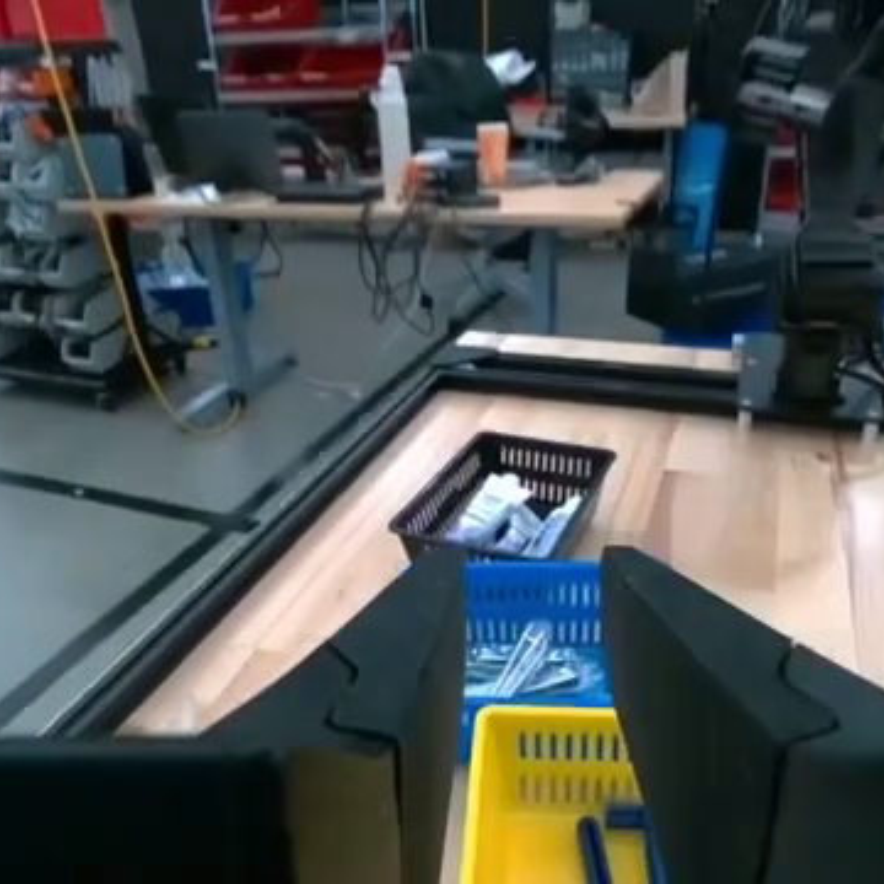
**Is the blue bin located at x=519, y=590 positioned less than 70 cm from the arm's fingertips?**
Yes.

